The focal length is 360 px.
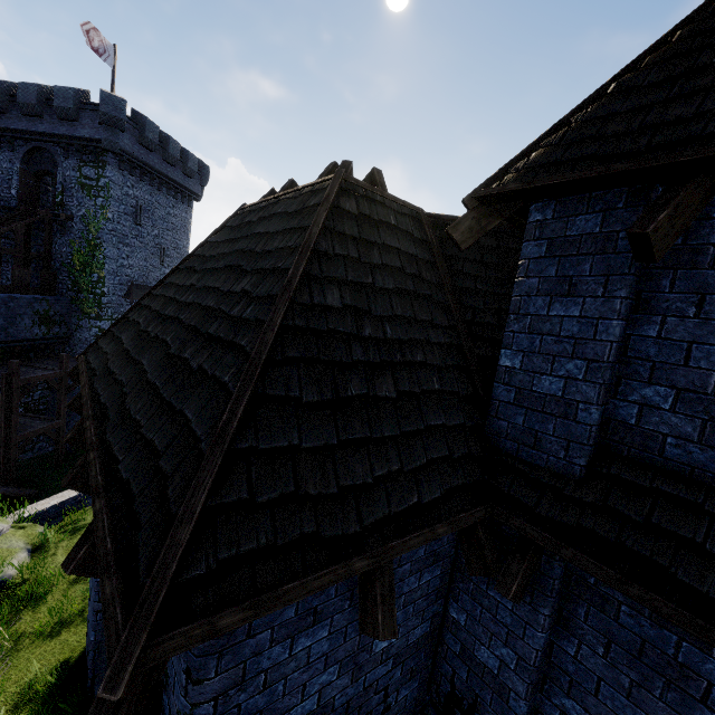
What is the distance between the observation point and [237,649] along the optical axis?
259cm

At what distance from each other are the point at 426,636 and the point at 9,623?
916 cm

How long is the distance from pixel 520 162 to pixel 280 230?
2624 millimetres

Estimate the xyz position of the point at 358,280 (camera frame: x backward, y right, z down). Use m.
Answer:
(-3.56, 0.01, -0.76)

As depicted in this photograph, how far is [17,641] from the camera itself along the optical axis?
23.8ft

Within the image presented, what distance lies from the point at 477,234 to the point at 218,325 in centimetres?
277

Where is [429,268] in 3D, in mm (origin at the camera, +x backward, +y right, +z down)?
(-4504, 908, -1119)

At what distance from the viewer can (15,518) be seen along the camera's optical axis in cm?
1077

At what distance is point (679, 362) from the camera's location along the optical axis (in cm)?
282

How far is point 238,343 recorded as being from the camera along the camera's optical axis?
2906 millimetres

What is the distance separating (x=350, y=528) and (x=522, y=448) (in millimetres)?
2016

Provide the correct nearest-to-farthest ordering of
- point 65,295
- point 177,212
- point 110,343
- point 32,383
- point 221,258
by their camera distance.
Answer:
point 221,258 → point 110,343 → point 32,383 → point 65,295 → point 177,212

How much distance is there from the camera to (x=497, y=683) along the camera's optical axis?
364cm

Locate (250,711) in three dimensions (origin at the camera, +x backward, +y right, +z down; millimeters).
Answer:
(-2783, -831, 2753)

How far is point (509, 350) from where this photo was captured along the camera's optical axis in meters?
3.68

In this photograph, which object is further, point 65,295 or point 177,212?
point 177,212

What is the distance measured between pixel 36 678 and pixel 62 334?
23797 millimetres

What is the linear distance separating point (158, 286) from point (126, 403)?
3.73 meters

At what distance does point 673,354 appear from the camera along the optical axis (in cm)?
285

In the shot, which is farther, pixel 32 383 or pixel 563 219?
pixel 32 383

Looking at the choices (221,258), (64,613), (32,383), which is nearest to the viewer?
(221,258)

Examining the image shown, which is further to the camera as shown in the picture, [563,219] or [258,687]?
[563,219]

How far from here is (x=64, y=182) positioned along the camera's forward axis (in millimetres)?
23812
